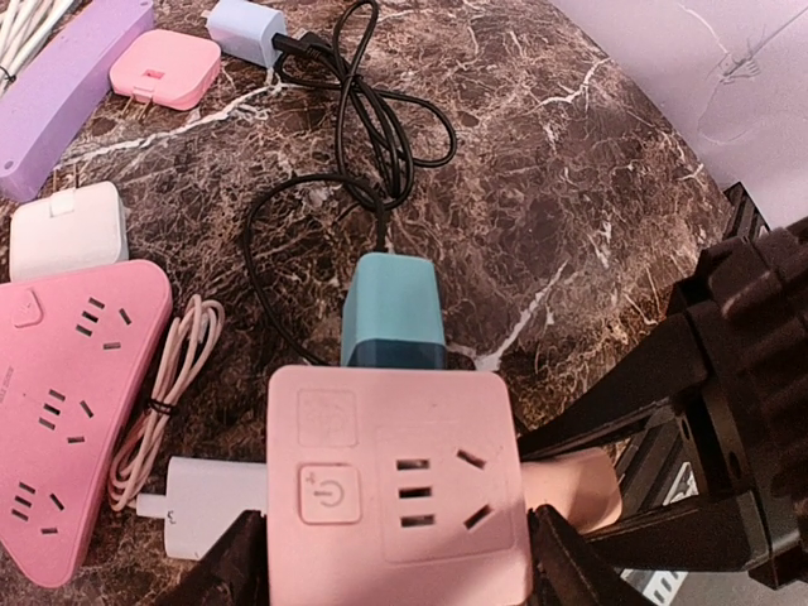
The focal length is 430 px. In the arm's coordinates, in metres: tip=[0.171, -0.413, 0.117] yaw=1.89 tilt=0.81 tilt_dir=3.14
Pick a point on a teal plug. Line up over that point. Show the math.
Teal plug: pixel (392, 312)
Spot straight below the gripper: (403, 534)
Offset right in the image ≈ 0.000 m
Offset up in the image ≈ 0.059 m
Image right, in the arm's axes = (cos(yaw), sin(yaw)) = (cos(1.89), sin(1.89)) = (-0.314, 0.949)
Image up, in the arm's axes = (-sin(yaw), cos(yaw)) = (-0.949, -0.314)
Move = offset right * image right + offset up * image up = 0.000 * (-0.314, 0.949) + 0.059 * (-0.949, -0.314) = (-0.056, -0.019) m
New position = tip + move = (0.171, -0.413) + (-0.056, -0.019) = (0.115, -0.432) m
Length of the move = sqrt((-0.056)^2 + (-0.019)^2) = 0.059 m
Lined up already (within 0.02 m)? 0.059 >= 0.02, so no
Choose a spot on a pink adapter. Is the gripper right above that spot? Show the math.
Pink adapter: pixel (80, 333)
Spot straight below the gripper: (403, 534)
Offset right in the image ≈ -0.112 m
Offset up in the image ≈ 0.058 m
Image right, in the arm's axes = (cos(yaw), sin(yaw)) = (cos(1.89), sin(1.89)) = (-0.314, 0.949)
Image up, in the arm's axes = (-sin(yaw), cos(yaw)) = (-0.949, -0.314)
Move = offset right * image right + offset up * image up = -0.112 * (-0.314, 0.949) + 0.058 * (-0.949, -0.314) = (-0.020, -0.124) m
New position = tip + move = (0.171, -0.413) + (-0.020, -0.124) = (0.151, -0.537) m
Length of the move = sqrt((-0.020)^2 + (-0.124)^2) = 0.126 m
Lined up (within 0.02 m)? 0.126 >= 0.02, so no
